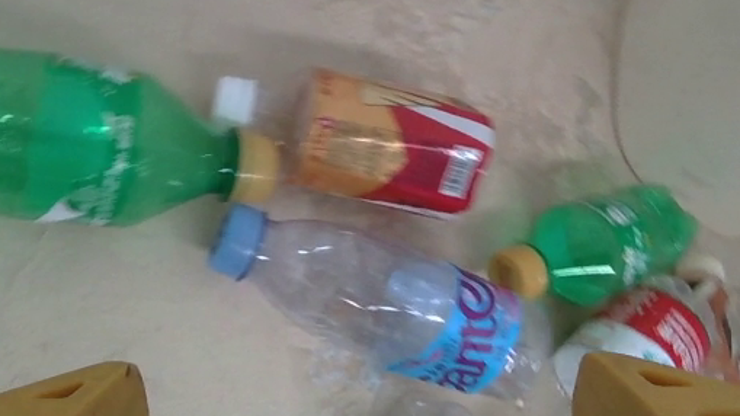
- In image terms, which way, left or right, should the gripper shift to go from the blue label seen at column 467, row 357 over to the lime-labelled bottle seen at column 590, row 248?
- right
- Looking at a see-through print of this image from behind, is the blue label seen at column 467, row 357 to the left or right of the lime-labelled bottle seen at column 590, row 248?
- right
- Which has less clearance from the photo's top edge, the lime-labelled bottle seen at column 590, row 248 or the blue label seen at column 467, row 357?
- the lime-labelled bottle
